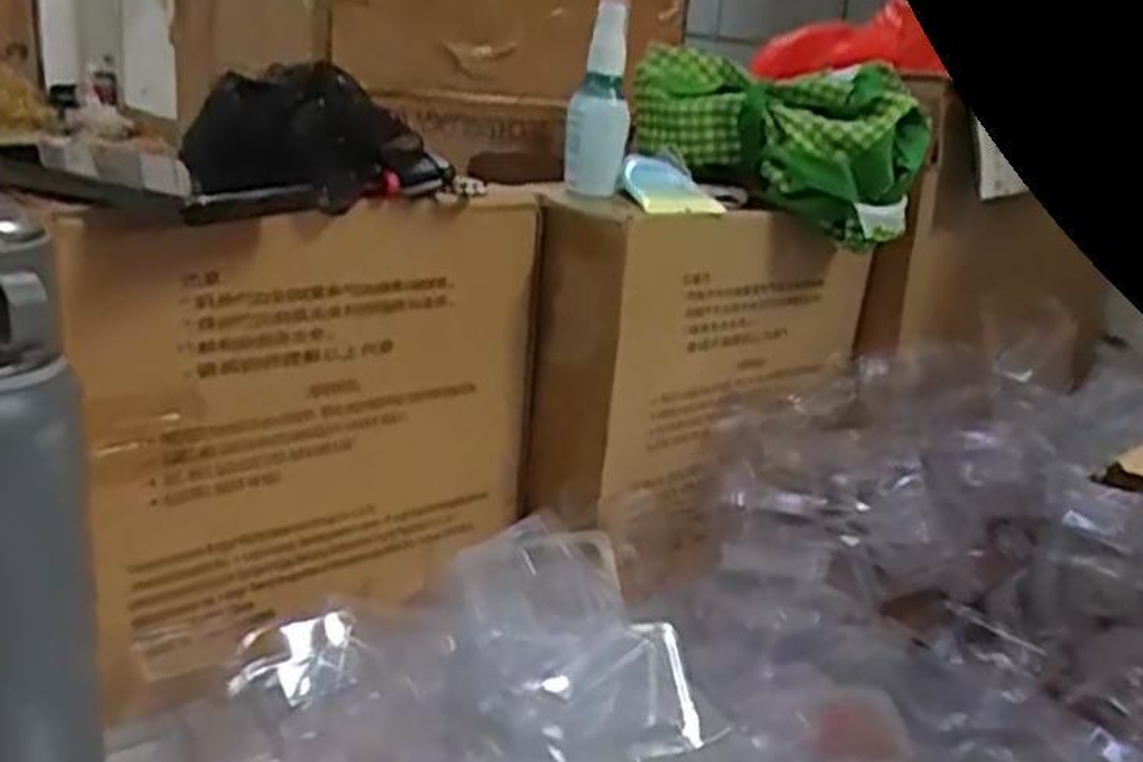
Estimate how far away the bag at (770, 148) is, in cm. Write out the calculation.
Opposite edges: (632, 76), (923, 168)
Real size ≈ 21.8 cm
Size in pixels = √((923 - 632)² + (168 - 76)²) = 305 px
Focal length ≈ 1040 px
Depth = focal length · real size / size in pixels = 1040 · 21.8 / 305 = 74.3 cm
